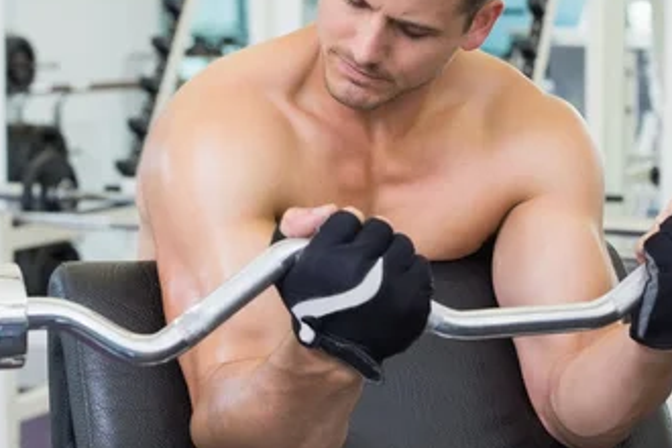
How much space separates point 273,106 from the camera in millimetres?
1618

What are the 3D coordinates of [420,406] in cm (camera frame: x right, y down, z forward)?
(9, 19, 157)

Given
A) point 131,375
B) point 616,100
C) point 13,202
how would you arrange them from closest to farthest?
point 131,375, point 13,202, point 616,100

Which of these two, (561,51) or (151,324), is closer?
(151,324)

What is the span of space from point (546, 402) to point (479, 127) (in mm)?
322

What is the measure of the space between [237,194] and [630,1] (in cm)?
397

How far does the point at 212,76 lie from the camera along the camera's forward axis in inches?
64.7

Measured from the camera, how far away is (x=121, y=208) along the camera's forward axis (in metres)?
4.08

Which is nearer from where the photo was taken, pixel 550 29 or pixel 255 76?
pixel 255 76

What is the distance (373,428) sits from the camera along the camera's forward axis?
1.56m

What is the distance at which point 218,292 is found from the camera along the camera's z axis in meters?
1.11

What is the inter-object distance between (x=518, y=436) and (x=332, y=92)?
413 mm

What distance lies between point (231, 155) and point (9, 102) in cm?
399

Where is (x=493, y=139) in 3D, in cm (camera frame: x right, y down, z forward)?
(18, -10, 167)

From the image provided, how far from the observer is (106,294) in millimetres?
1574

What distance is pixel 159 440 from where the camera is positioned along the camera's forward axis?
4.86 feet

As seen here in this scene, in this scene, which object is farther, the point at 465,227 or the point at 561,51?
the point at 561,51

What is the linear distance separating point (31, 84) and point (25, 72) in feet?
0.31

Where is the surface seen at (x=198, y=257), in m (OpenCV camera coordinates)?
(-0.14, 0.03, 1.50)

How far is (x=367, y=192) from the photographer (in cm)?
165

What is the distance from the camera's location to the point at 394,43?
1507 mm

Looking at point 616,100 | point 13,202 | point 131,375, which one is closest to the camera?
point 131,375

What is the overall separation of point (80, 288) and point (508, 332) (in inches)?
23.8
